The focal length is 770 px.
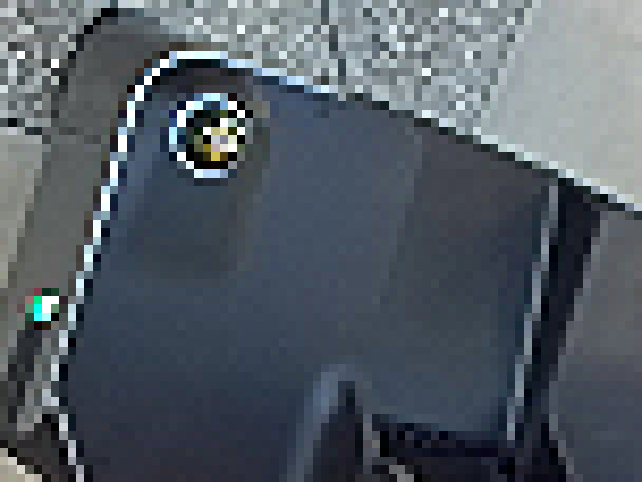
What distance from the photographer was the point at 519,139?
99.4 cm

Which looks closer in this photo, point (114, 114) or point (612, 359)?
point (114, 114)

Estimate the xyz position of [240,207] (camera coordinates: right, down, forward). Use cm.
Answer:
(-5.6, -2.3, 52.2)

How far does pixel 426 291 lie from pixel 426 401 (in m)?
0.10

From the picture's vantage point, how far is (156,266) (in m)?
0.50

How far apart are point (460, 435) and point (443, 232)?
182 mm

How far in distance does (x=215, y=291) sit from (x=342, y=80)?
1.326 feet

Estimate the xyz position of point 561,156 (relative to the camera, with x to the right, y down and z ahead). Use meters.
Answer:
(0.299, -0.107, 1.030)

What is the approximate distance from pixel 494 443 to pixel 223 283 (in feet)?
1.06

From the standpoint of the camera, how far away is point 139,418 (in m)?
0.51

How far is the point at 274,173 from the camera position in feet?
1.74

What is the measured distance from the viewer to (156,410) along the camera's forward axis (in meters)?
0.52

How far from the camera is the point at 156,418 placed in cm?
51.7

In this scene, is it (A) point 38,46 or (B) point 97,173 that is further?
(A) point 38,46

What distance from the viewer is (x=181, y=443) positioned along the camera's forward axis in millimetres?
528

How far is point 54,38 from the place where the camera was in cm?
69.5

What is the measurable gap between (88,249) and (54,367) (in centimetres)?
8.1

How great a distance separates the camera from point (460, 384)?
0.70 metres

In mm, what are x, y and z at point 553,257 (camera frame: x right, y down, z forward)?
(203, 15, 722)

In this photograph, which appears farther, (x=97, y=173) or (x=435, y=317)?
(x=435, y=317)

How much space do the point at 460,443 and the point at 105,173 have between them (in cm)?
40.6
